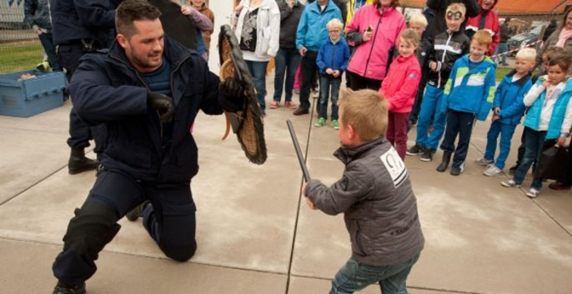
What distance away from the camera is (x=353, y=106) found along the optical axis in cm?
195

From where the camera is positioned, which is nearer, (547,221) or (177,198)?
(177,198)

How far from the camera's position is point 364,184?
1.84 metres

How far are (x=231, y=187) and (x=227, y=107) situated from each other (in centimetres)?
155

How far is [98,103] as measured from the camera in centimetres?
214

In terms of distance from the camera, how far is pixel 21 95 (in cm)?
534

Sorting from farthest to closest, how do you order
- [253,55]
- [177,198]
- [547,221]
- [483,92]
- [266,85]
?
[266,85] > [253,55] > [483,92] > [547,221] > [177,198]

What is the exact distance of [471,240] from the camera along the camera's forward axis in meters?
3.31

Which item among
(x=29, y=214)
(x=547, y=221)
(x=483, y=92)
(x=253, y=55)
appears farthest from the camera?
(x=253, y=55)

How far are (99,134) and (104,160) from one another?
3.93ft

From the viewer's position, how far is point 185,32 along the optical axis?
468cm

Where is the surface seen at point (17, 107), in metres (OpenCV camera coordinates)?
(-3.47, -0.52, 5.39)

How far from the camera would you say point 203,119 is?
605 centimetres

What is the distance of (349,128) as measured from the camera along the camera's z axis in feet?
6.46

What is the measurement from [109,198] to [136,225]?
89cm

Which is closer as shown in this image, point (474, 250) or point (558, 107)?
point (474, 250)

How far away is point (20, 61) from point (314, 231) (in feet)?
21.2

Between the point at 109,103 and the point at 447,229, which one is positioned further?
the point at 447,229

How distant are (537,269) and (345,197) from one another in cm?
200

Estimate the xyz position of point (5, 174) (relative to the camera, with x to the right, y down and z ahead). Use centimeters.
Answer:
(-255, 25, 380)

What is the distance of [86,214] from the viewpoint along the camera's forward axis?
2221 millimetres

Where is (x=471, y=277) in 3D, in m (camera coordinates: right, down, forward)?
(1.25, 0.88, 2.81)

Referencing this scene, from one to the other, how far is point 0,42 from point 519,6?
26.3 meters
